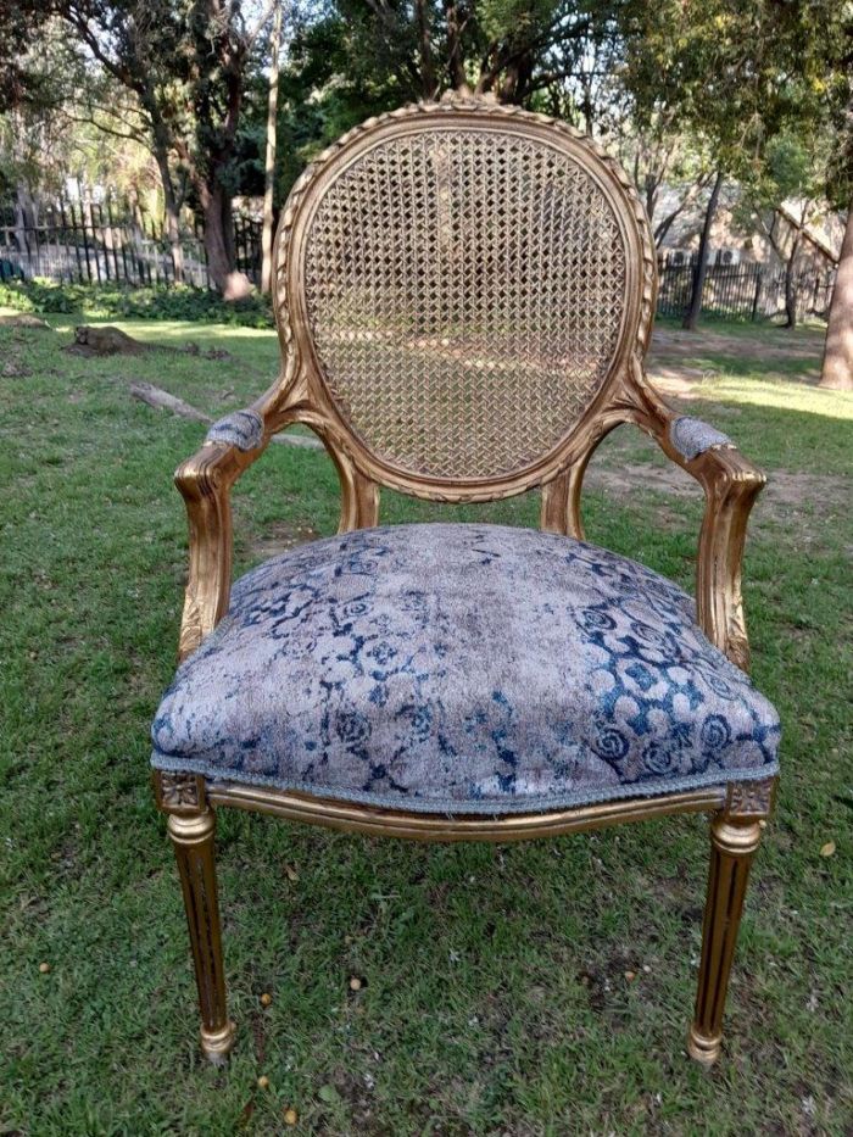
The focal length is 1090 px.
which is deeper the armchair near 460,618 or the rattan cane back panel near 463,295 the rattan cane back panel
What is the depth value of the chair seat cushion near 464,675 in meters? approximately 1.006 m
If I'm looking through this camera, how far away is the tapered front leg near 724,909 in meters? approximately 1.088 m
Does the gap between the lens and pixel 492,706 exceed 0.5 m? Write 1 for yes and 0 for no. 1
Report the depth value at the curved arm support near 718,525. Answer in meters. approximately 1.142 m
